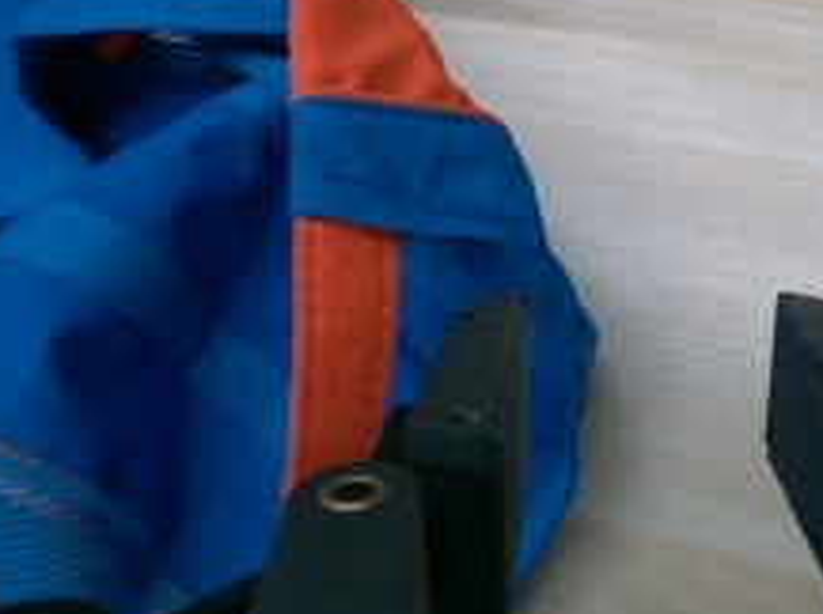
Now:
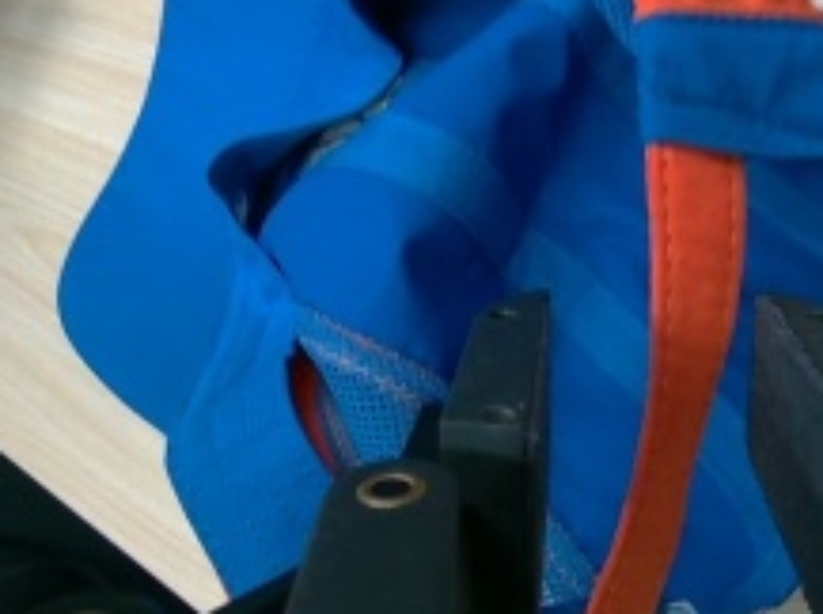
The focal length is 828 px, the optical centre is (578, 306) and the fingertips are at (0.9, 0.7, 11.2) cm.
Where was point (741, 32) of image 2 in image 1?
[397, 120]
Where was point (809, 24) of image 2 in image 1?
[468, 119]
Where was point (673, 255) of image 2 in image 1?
[318, 325]
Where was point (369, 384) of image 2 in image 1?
out of view
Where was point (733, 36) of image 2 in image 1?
[389, 123]
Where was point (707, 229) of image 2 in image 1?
[357, 300]
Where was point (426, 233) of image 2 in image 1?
[85, 326]
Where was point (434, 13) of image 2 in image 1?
[127, 115]
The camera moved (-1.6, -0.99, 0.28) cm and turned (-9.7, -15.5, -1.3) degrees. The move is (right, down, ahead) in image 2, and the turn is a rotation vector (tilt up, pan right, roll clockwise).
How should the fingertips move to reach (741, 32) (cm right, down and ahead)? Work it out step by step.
Same point in image 1: (397, 120)
Lens distortion: small
Without the rotation = (397, 120) rotated by (9.7, 15.5, 1.3) degrees = (627, -31)
Disparity in x = 627 - 741 = -114 px
Pixels from centre = 627 - 578 = 49 px
Depth = (focal length * move right - pixels from centre * move ahead) / disparity = (828 * (-1.6) - 49 * 0.28) / (-114) = (-1324.8 - 13.72) / (-114) = -1338.52 / (-114) = 11.7 cm
Right of the camera = (x - centre x) * depth / focal length = (741 - 578) * 11.7 / 828 = 2.3 cm
Down from the camera = (y - centre y) * depth / focal length = (32 - 306) * 11.7 / 828 = -3.9 cm
Offset = (right, down, depth) - fingertips = (2.3, -3.9, 11.7) - (0.9, 0.7, 11.2) = (1.4, -4.6, 0.5) cm
Between the fingers? no
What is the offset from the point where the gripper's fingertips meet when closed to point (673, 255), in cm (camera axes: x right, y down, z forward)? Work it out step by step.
Same point in image 1: (318, 325)
Lens distortion: small
Without the rotation = (318, 325) rotated by (9.7, 15.5, 1.3) degrees = (550, 182)
Disparity in x = 550 - 673 = -123 px
Pixels from centre = 550 - 578 = -28 px
Depth = (focal length * move right - pixels from centre * move ahead) / disparity = (828 * (-1.6) - (-28) * 0.28) / (-123) = (-1324.8 - (-7.84)) / (-123) = -1316.96 / (-123) = 10.7 cm
Right of the camera = (x - centre x) * depth / focal length = (673 - 578) * 10.7 / 828 = 1.2 cm
Down from the camera = (y - centre y) * depth / focal length = (255 - 306) * 10.7 / 828 = -0.7 cm
Offset = (right, down, depth) - fingertips = (1.2, -0.7, 10.7) - (0.9, 0.7, 11.2) = (0.3, -1.4, -0.5) cm
Between the fingers? maybe
